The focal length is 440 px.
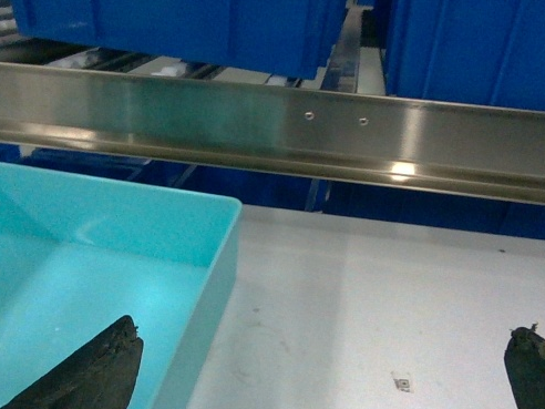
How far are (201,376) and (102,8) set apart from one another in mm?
517

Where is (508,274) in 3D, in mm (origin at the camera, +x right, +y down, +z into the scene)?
(278, 82, 510)

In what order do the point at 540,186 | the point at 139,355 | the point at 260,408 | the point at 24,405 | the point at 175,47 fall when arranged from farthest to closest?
the point at 175,47 → the point at 540,186 → the point at 260,408 → the point at 139,355 → the point at 24,405

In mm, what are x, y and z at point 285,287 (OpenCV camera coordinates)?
(14, 91, 482)

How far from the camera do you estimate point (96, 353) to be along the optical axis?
0.272 feet

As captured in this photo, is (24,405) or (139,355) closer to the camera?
(24,405)

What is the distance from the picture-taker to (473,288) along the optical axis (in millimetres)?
491

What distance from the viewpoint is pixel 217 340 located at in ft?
1.396

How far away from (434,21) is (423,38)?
17mm

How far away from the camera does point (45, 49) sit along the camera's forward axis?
0.679 meters

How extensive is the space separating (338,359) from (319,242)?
0.535 feet

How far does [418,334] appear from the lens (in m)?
0.440

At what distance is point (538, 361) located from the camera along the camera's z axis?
8.5 centimetres

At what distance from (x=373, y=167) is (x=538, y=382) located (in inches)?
17.05

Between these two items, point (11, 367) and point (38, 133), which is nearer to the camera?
point (11, 367)

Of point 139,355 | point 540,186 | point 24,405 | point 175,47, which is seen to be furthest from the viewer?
point 175,47

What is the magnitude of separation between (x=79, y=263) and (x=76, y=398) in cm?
45.8

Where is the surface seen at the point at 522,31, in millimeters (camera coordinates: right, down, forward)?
(233, -161, 418)

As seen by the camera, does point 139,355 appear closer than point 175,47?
Yes

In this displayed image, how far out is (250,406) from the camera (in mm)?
372

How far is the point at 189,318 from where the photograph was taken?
329 mm

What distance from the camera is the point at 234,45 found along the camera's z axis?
611 mm

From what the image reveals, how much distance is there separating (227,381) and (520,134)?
37.7 centimetres
